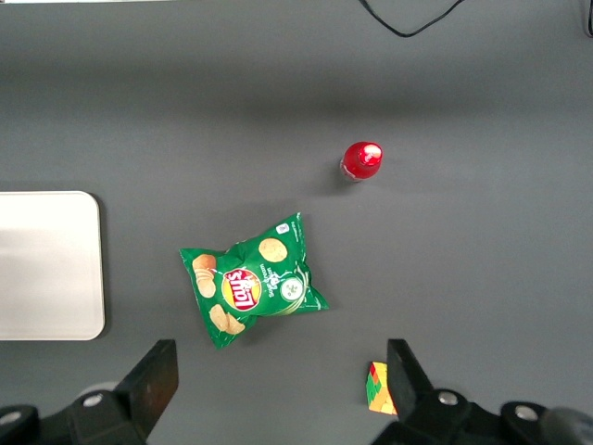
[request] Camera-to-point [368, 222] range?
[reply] Roughly 60.4 centimetres
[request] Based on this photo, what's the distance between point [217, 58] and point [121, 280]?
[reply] Roughly 40.1 centimetres
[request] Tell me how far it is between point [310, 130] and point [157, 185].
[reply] Roughly 27.0 centimetres
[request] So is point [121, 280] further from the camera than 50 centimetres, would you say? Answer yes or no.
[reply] Yes
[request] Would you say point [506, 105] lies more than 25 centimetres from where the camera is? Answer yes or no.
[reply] Yes
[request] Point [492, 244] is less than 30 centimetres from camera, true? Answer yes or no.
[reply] No
